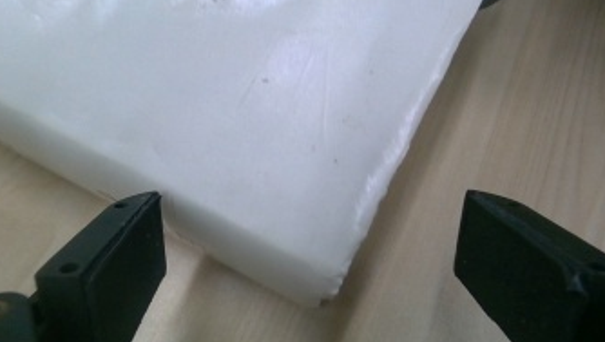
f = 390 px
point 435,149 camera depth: 6.1 inches
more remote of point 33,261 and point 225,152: Point 33,261
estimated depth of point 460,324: 5.1 inches
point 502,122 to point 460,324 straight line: 3.2 inches
